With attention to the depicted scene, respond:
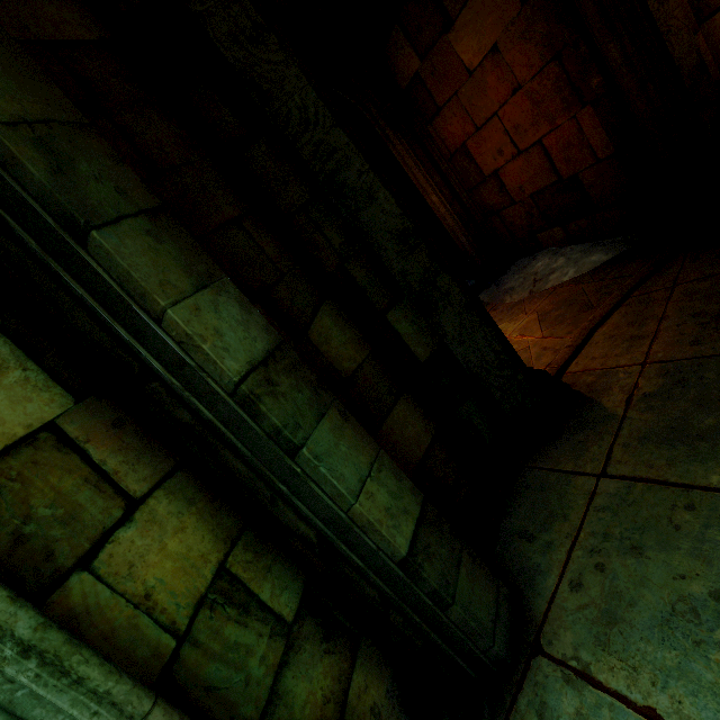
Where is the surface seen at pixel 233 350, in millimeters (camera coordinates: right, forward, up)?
(-506, 1440, 38)

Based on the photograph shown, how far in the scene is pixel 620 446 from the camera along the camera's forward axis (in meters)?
2.45

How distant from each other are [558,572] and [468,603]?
67 cm

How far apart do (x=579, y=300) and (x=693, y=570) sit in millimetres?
3449

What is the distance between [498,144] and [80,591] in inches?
252

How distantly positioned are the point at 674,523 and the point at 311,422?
1.98 m

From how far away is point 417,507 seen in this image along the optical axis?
1.82 meters

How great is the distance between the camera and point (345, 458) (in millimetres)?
1623

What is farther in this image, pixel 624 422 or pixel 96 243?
pixel 624 422

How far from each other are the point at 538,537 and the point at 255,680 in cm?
184

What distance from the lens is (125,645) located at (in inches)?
42.9

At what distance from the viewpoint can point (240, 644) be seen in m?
1.33

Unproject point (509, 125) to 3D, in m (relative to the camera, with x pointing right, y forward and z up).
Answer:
(2.06, 4.97, 3.24)

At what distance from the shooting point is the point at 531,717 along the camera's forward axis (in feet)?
5.47

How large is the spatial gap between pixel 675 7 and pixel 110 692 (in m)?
5.66

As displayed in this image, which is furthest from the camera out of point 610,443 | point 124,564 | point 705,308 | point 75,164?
point 705,308

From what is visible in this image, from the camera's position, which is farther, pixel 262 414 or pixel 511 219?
pixel 511 219

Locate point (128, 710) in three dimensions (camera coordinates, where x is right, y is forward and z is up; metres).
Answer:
(-0.64, 0.99, -0.97)

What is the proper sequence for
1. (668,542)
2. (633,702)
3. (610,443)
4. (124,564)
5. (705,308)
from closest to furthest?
(124,564)
(633,702)
(668,542)
(610,443)
(705,308)

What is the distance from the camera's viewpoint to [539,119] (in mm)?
4602

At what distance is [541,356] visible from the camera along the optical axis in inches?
160

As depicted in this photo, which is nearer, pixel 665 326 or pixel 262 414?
pixel 262 414

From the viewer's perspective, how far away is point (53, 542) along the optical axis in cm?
108
